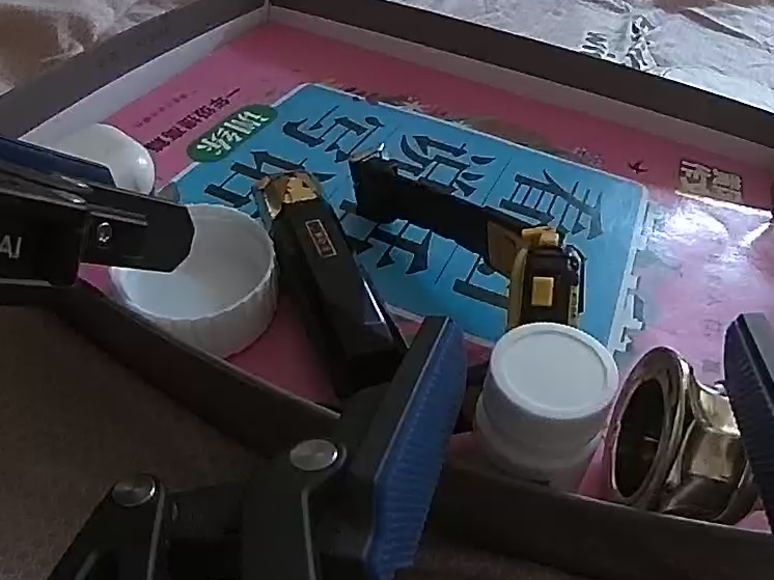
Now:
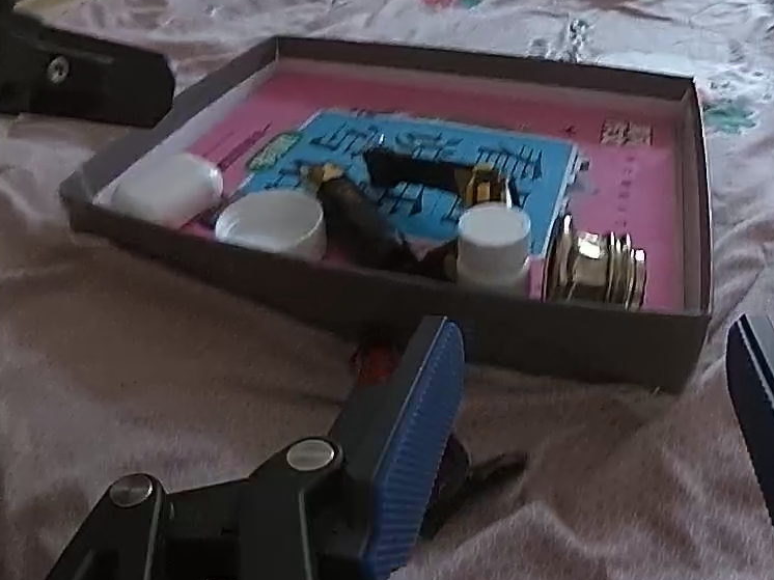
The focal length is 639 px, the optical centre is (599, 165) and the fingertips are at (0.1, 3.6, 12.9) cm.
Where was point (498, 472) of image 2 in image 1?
out of view
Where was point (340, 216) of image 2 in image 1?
[302, 271]
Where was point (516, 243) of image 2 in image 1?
[579, 417]
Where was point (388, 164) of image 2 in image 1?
[385, 188]
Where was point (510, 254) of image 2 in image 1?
[569, 432]
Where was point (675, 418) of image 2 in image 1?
out of view
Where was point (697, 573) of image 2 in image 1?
out of view
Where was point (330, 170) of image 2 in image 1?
[299, 188]
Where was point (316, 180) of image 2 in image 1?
[277, 199]
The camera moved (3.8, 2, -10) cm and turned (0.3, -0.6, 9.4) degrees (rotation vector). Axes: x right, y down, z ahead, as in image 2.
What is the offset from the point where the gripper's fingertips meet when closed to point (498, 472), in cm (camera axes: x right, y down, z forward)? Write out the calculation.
Match in image 1: out of view, so can't triangulate
Depth by eye ≈ 18.6 cm
Right of the camera ≈ -3.2 cm
Down from the camera ≈ 9.8 cm
From the fingertips = (right, down, depth) − fingertips = (-3.2, 9.8, 18.6) − (0.1, 3.6, 12.9) = (-3.3, 6.2, 5.7) cm
Between the fingers? no
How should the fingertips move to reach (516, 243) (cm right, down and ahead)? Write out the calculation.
Match in image 1: (579, 417)
Lens distortion: small
Without the rotation = (579, 417) rotated by (-0.3, 0.6, -9.4) degrees = (627, 420)
Disparity in y = 420 − 243 = 177 px
Pixels from centre = 420 − 165 = 255 px
Depth = (focal length × move down − pixels from centre × move ahead) ÷ disparity = (639 × 2 − 255 × (-10)) ÷ 177 = (1278 − (-2550)) ÷ 177 = 3828 ÷ 177 = 21.6 cm
Right of the camera = (x − centre x) × depth ÷ focal length = (516 − 599) × 21.6 ÷ 639 = -2.8 cm
Down from the camera = (y − centre y) × depth ÷ focal length = (243 − 165) × 21.6 ÷ 639 = 2.6 cm
From the fingertips = (right, down, depth) − fingertips = (-2.8, 2.6, 21.6) − (0.1, 3.6, 12.9) = (-2.9, -1.0, 8.7) cm
Between the fingers? no
